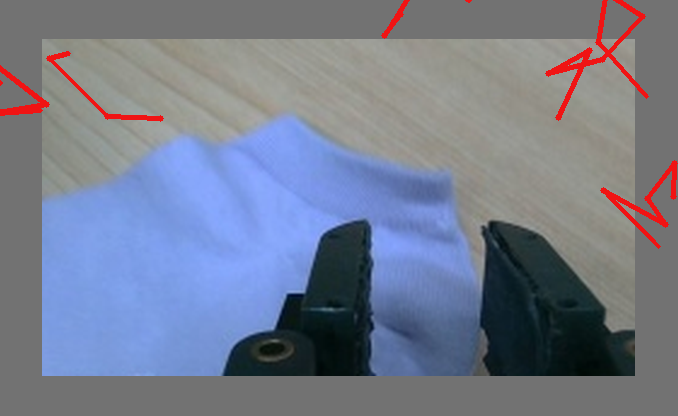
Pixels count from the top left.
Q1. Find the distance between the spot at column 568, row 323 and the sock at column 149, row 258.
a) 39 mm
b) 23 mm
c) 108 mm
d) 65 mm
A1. c)

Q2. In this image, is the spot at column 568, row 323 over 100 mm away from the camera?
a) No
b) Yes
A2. a)

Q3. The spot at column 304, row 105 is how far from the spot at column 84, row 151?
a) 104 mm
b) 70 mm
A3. b)

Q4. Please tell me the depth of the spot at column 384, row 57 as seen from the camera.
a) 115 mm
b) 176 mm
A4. b)

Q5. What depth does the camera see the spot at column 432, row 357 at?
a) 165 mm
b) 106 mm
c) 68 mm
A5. b)

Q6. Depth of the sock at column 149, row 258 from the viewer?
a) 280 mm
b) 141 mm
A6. b)

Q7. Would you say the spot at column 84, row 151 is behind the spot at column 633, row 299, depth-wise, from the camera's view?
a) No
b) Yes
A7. b)

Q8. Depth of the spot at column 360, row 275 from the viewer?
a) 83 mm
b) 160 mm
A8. a)

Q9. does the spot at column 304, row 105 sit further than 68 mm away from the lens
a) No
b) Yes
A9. b)

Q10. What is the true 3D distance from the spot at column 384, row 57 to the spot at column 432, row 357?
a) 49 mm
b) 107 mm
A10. b)

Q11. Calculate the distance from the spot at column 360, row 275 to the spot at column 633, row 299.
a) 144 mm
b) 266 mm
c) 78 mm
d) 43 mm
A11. c)

